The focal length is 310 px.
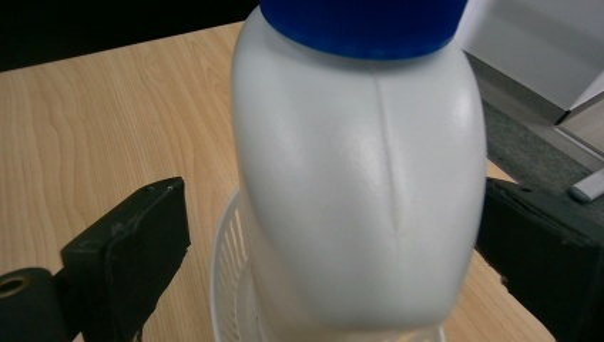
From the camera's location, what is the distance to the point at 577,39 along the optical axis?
3.340 feet

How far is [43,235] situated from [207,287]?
0.147 meters

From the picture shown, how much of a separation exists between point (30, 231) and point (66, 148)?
94mm

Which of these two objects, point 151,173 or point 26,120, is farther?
point 26,120

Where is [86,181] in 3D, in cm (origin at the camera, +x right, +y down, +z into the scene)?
(-20.0, 0.9, 28.6)

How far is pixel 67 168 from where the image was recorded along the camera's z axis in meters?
0.295

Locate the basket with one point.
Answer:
[230,272]

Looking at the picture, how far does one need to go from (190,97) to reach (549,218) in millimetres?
366

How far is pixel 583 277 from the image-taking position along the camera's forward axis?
0.203 ft

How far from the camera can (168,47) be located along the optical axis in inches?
17.14

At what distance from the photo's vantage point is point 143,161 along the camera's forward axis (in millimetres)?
304

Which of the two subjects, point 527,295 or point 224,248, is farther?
point 224,248

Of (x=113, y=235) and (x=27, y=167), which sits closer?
(x=113, y=235)

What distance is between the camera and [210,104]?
36.0cm

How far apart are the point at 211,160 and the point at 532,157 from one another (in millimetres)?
1185

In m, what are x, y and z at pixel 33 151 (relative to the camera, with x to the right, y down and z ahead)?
(-0.268, -0.020, 0.307)

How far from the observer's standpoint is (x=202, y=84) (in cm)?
38.5

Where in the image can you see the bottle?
(356, 177)

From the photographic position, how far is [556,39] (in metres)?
1.068
